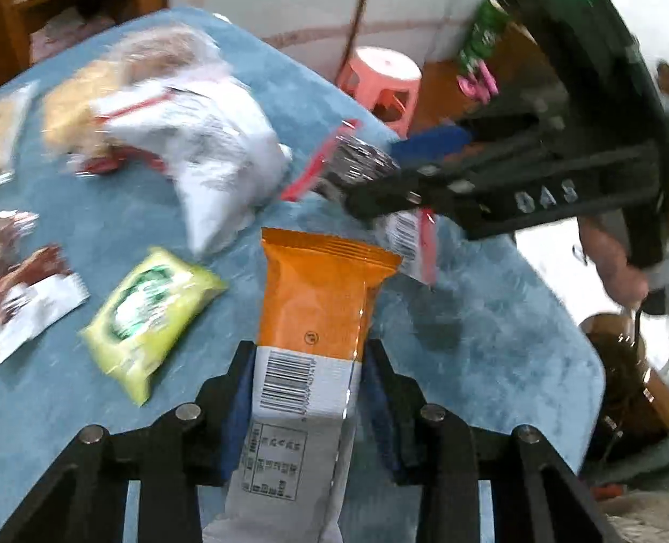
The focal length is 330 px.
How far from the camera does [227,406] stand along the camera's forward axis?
0.079 meters

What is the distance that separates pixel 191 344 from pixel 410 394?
0.107 metres

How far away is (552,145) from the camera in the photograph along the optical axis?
0.254ft

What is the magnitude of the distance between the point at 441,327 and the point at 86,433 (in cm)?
17.3

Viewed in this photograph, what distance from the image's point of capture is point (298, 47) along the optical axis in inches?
37.84

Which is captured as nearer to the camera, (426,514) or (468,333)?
(426,514)

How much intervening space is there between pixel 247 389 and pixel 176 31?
29.3 centimetres

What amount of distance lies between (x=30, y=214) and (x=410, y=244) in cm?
23.9

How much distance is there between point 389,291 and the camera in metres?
0.182

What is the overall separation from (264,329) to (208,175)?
0.084m

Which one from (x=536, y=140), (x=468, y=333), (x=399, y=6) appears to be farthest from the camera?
(x=399, y=6)

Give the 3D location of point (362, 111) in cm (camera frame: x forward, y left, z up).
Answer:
(25.2, -2.6, 13.2)

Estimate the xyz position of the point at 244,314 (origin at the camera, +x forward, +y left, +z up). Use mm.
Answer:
(158, 44, -22)

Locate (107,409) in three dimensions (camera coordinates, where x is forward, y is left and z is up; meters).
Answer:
(0.120, 0.106, -0.067)

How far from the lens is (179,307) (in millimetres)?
138

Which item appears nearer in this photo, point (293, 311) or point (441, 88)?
point (293, 311)

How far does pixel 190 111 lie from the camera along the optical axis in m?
0.126

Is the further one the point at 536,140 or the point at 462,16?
the point at 462,16

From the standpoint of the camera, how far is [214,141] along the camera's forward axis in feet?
0.451

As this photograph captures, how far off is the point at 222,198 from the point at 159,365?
90 mm

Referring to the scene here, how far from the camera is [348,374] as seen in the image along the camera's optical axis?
0.103m

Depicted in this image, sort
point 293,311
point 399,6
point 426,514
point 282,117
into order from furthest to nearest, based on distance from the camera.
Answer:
point 399,6
point 282,117
point 293,311
point 426,514

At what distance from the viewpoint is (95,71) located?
0.156 m
